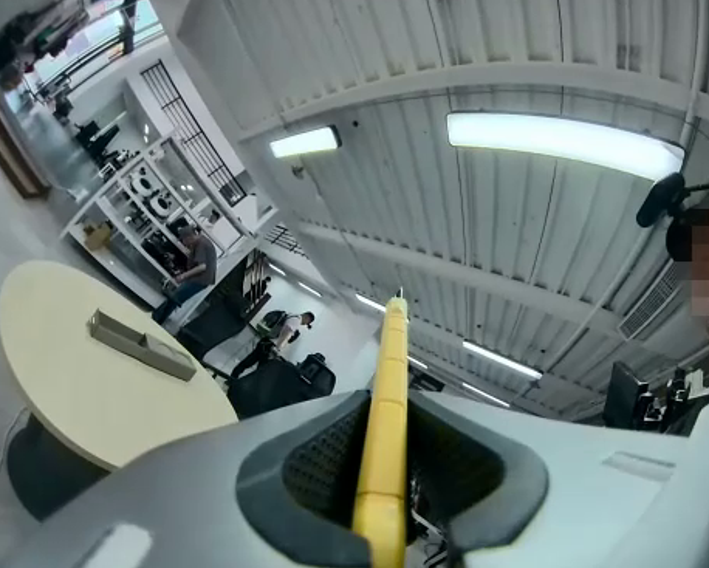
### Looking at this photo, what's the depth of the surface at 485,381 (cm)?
Depth: 500.4 cm.

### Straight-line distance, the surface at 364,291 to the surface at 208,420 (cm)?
Close to 475.1 cm.

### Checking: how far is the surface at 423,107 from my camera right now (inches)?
The surface at 423,107 sits about 56.5 in away.

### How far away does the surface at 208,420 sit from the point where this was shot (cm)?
Depth: 77.3 cm.

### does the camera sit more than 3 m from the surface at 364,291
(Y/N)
Y

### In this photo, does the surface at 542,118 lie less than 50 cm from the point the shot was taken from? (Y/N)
N

